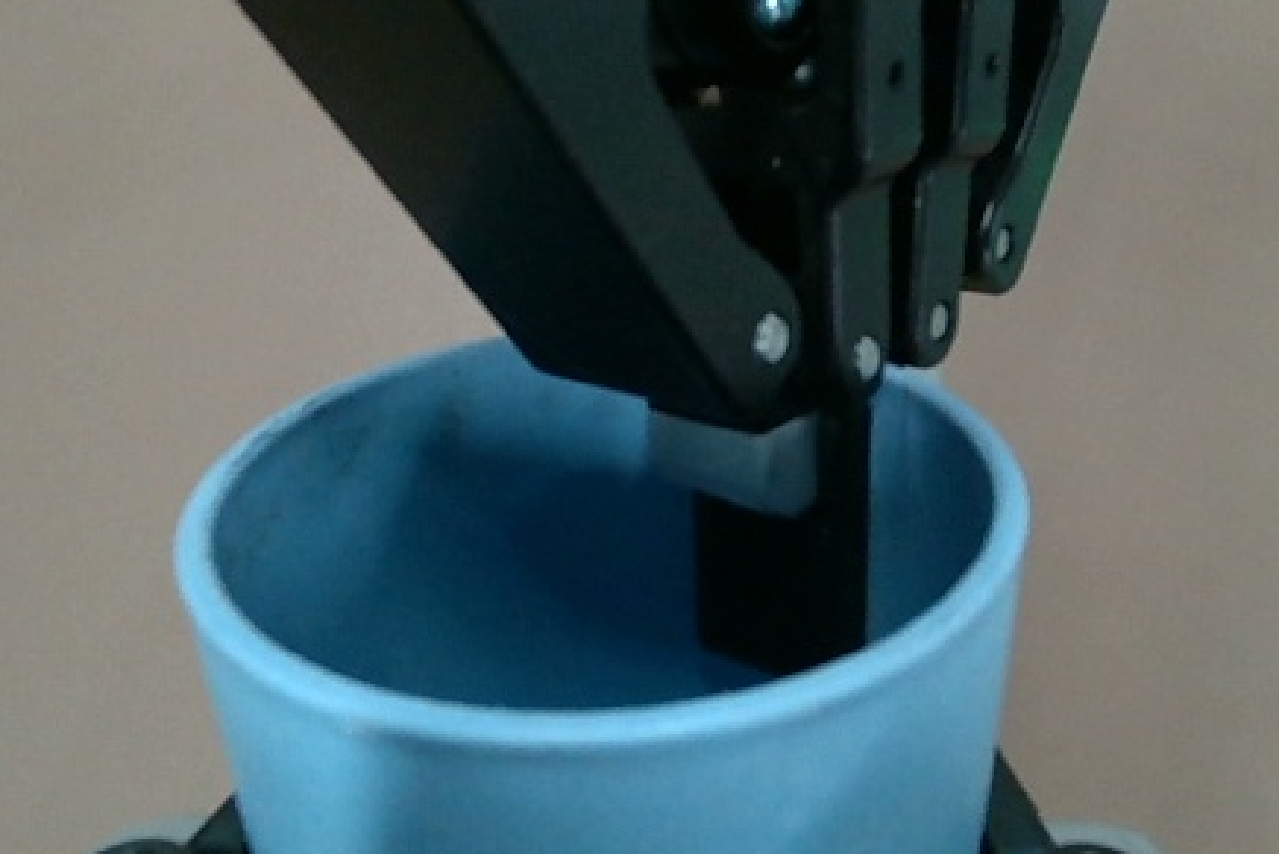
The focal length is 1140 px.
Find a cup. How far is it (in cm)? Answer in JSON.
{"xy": [608, 779], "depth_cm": 8.3}
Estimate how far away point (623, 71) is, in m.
0.101
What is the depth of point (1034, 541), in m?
0.589
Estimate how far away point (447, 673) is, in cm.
15.2
